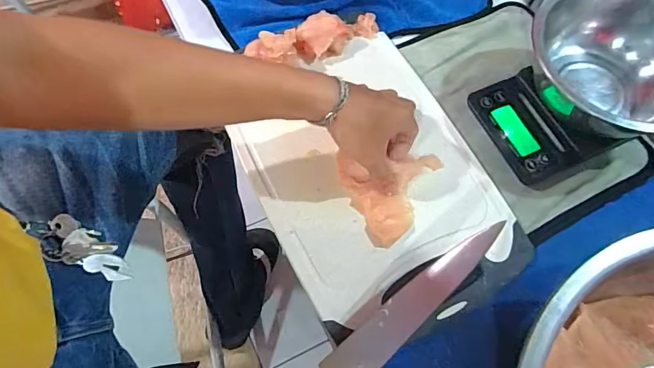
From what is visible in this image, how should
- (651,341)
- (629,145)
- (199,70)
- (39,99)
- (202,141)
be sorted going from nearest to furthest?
1. (39,99)
2. (199,70)
3. (651,341)
4. (629,145)
5. (202,141)

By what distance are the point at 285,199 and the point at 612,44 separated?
415 millimetres

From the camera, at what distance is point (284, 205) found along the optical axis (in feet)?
1.479

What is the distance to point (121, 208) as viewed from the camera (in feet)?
1.511

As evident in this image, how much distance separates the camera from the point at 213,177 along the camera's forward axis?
0.660m

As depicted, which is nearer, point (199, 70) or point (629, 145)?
point (199, 70)

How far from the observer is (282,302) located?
924mm

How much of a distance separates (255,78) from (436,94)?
0.263 meters

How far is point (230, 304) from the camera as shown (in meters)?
0.744

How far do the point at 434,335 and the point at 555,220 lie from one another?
186mm

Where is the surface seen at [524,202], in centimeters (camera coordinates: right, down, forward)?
(21.7, 2.0, 46.9)

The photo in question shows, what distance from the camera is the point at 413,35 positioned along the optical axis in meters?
0.559

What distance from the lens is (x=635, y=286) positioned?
15.98 inches

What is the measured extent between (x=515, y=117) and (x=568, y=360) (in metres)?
0.262

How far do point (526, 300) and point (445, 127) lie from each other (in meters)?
0.205

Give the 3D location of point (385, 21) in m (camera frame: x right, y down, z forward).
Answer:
(0.075, -0.210, 0.556)

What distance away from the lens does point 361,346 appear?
357 millimetres

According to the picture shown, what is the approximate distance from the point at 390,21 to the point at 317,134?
19.7cm

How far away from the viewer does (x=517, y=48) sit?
0.553 meters

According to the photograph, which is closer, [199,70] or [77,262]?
[199,70]

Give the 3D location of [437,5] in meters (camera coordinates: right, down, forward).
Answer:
(0.148, -0.239, 0.572)

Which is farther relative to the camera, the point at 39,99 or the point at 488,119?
the point at 488,119

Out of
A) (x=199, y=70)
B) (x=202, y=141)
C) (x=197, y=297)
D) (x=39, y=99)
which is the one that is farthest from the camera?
(x=197, y=297)
